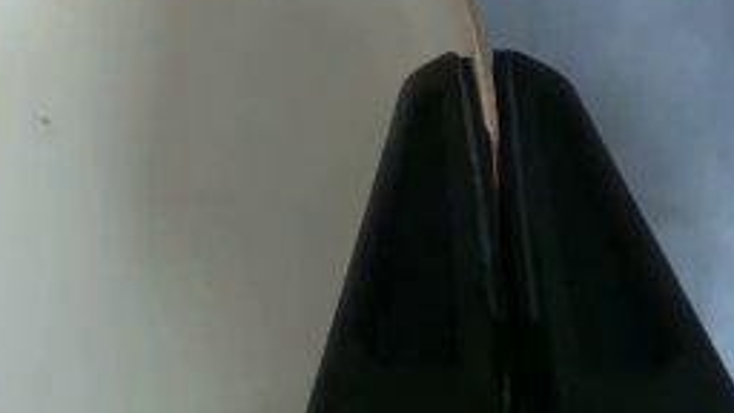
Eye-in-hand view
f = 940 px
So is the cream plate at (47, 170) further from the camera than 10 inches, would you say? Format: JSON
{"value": false}
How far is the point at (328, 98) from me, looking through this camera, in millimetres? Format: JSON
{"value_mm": 145}
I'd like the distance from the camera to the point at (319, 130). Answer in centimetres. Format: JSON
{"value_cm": 14.6}
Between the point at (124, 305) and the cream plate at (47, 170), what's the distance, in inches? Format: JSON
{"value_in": 1.0}
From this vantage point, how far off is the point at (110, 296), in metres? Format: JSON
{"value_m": 0.160}
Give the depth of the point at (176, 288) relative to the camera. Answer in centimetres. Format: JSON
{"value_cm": 15.7}
